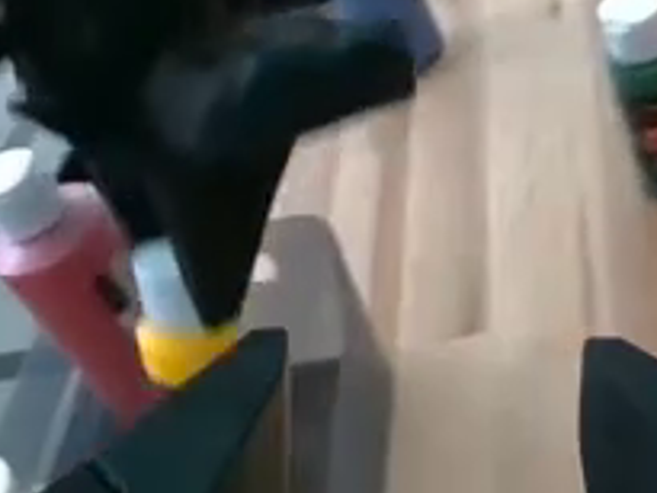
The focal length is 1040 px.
Q: How far away from the viewer does the point at (578, 241) sit in meters?
A: 0.474 meters
Q: quick check: the point at (293, 56) or the point at (386, 14) closer to cam?
A: the point at (293, 56)
Q: Report the depth value at the point at (552, 180). I need it in meters.
A: 0.509 meters
Q: which one closer to camera, the point at (556, 187) or the point at (411, 129)?
A: the point at (556, 187)
